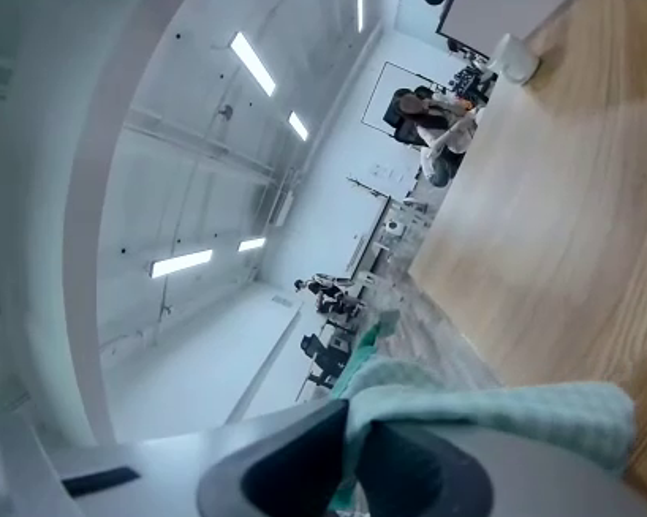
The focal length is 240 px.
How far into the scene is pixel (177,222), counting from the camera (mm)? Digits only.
3351
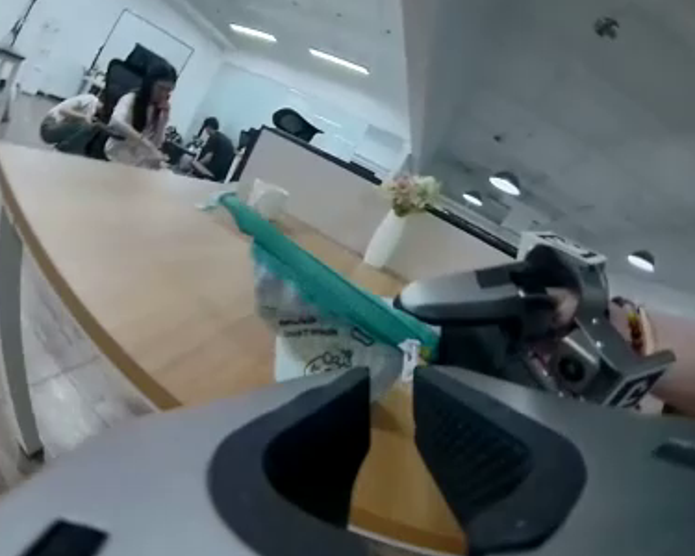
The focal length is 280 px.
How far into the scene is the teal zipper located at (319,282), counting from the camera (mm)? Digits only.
165
